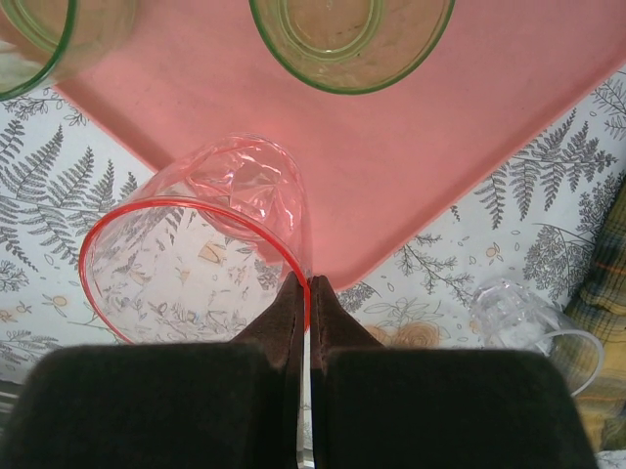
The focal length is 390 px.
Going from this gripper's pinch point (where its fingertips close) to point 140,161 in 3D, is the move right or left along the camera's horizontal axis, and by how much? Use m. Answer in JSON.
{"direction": "left", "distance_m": 0.098}

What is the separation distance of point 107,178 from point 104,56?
2.86 inches

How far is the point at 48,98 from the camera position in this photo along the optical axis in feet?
0.692

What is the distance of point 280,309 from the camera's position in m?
0.104

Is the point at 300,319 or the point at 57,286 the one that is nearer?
the point at 300,319

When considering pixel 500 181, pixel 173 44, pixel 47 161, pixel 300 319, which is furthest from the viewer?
pixel 500 181

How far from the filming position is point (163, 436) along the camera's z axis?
0.030 m

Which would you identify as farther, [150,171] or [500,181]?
[500,181]

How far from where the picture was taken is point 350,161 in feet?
0.781

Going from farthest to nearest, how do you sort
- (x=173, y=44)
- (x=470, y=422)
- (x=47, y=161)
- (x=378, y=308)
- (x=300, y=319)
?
(x=378, y=308)
(x=47, y=161)
(x=173, y=44)
(x=300, y=319)
(x=470, y=422)

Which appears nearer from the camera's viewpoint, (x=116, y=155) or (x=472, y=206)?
(x=116, y=155)

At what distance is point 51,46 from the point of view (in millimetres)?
195

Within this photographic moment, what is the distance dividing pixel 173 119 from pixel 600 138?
26.9 cm

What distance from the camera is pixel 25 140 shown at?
0.219 m

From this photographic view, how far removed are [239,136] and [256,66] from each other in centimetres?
4.0

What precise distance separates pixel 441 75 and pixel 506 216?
0.111m

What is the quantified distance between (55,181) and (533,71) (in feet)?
0.959

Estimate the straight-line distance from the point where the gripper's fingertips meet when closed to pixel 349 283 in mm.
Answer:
120

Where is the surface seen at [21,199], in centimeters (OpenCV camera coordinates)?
(-18.1, -2.0, 23.4)

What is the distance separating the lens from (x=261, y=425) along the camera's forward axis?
0.042 metres

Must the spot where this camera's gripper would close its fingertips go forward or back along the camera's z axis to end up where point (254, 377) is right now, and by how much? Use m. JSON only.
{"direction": "back", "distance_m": 0.112}

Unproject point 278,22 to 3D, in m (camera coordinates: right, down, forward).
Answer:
(-0.019, -0.107, 0.194)

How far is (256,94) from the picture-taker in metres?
0.216

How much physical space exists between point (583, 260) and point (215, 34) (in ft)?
0.984

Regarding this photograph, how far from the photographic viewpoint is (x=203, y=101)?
215 mm

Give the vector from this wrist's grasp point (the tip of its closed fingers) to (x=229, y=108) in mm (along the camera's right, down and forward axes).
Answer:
(-47, -90, 69)

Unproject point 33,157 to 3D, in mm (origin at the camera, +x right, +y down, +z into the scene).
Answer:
(-165, -44, 224)
